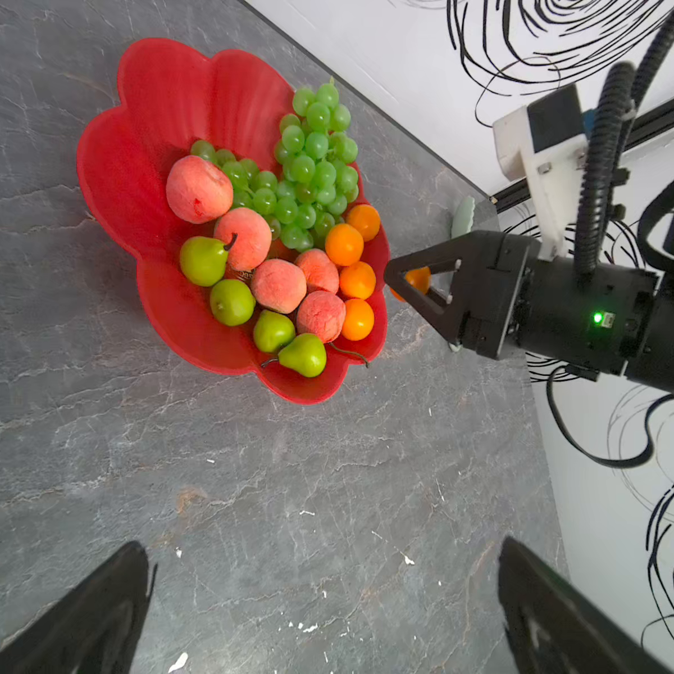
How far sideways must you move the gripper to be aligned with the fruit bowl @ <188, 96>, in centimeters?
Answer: 9.7 centimeters to the left to line up with the fruit bowl @ <188, 96>.
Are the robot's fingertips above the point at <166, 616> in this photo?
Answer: Yes.
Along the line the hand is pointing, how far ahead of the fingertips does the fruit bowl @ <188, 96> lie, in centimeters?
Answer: Around 25.0 centimeters to go.
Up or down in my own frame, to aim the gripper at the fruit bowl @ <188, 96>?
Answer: For pointing at the fruit bowl @ <188, 96>, the required vertical shift in the gripper's own frame is up.
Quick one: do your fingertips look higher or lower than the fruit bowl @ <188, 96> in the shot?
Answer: In the shot, the fingertips appear lower than the fruit bowl @ <188, 96>.
